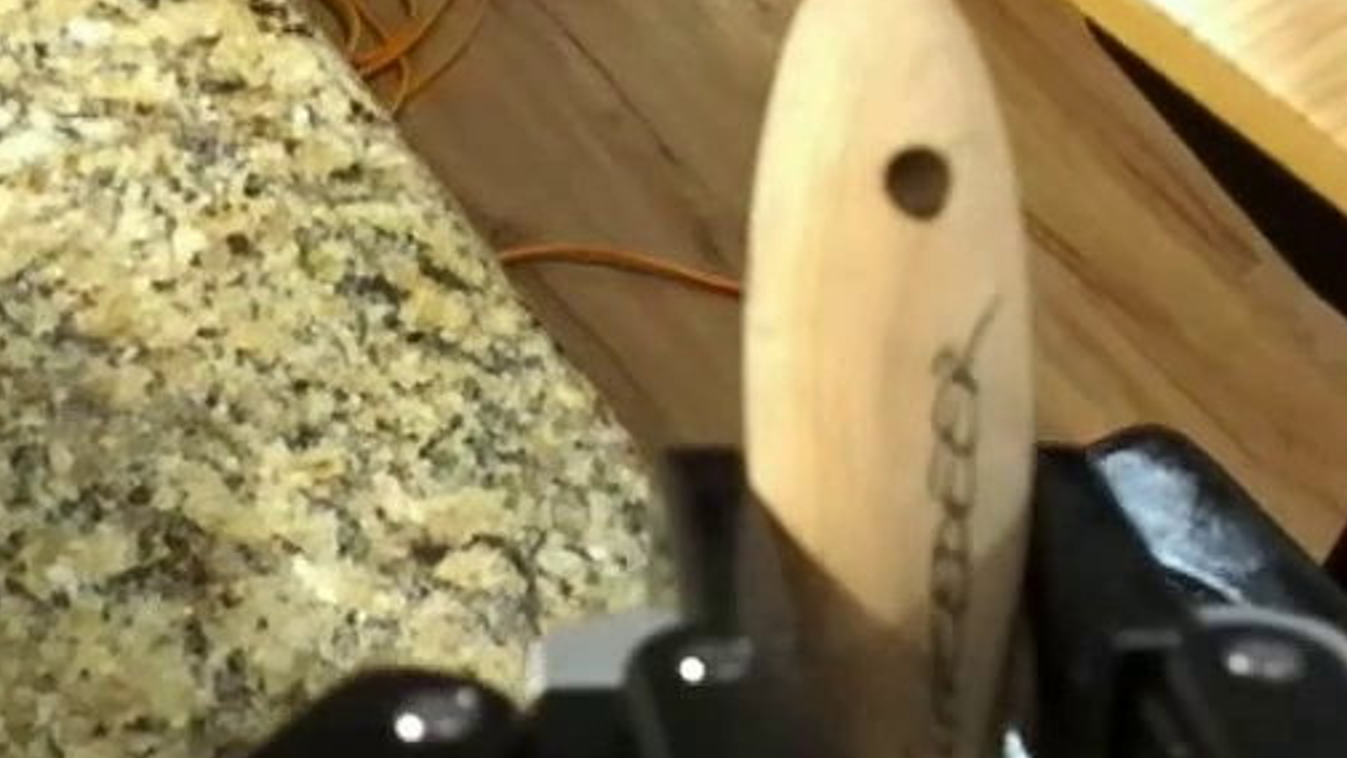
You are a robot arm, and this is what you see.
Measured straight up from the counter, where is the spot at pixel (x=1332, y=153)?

It's 28 mm up.

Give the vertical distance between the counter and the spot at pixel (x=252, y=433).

Its height is 0 mm.

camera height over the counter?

The camera is at 355 mm.

